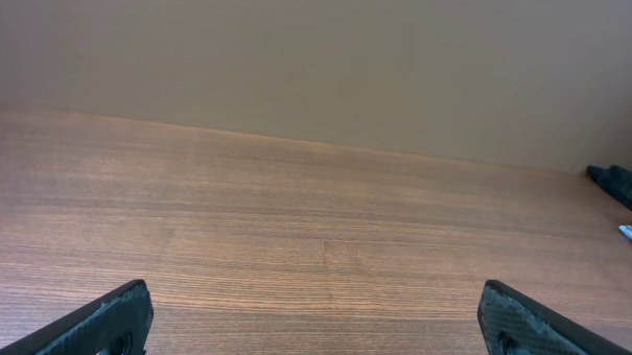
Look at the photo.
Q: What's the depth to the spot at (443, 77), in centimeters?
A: Depth: 58.1 centimeters.
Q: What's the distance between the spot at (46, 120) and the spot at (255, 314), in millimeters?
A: Just about 475 millimeters.
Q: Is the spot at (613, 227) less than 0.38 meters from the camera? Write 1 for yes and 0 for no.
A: 0
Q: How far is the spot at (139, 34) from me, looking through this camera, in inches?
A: 19.8 inches.
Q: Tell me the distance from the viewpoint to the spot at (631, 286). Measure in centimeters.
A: Depth: 41.6 centimeters.
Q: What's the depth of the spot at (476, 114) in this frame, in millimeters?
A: I'd say 626 millimeters.
